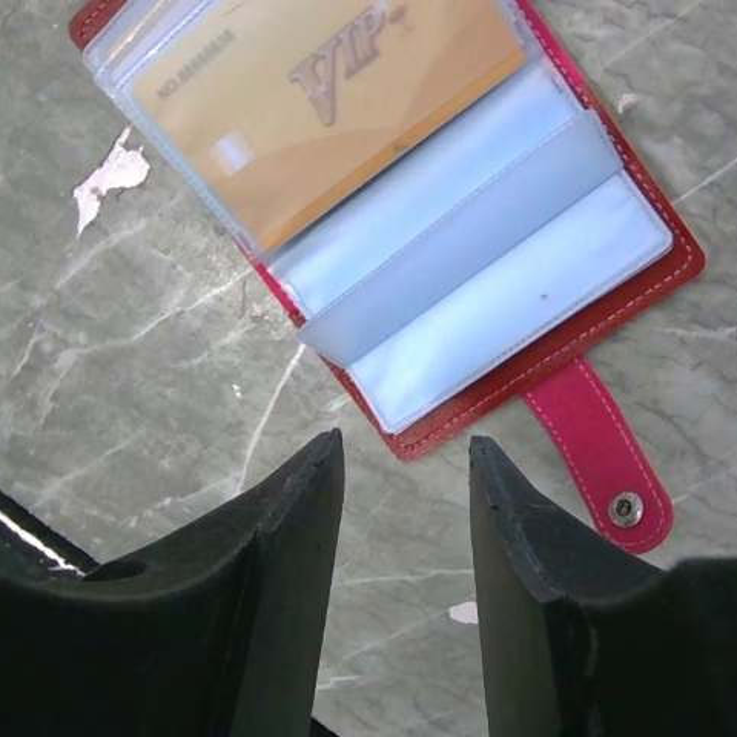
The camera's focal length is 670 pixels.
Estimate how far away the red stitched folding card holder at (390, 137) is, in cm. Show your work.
True size ≈ 10.2 cm
Edges: (299, 332), (597, 97)
Size in pixels = √((597 − 299)² + (332 − 97)²) = 380 px
Depth = focal length × true size ÷ size in pixels = 670 × 10.2 ÷ 380 = 18.0 cm
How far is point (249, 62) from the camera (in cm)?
16.5
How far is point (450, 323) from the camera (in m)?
0.185
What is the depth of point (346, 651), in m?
0.231
